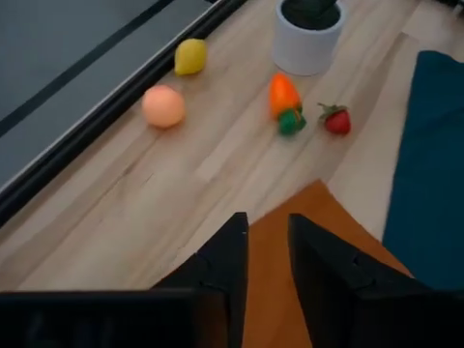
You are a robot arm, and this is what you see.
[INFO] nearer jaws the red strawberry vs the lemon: The red strawberry
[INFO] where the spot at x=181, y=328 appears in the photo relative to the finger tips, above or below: Below
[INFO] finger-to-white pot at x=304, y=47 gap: 0.372 m
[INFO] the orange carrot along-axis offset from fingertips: 0.310 m
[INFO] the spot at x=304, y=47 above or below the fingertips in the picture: Above
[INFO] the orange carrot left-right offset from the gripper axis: Right by 0.044 m
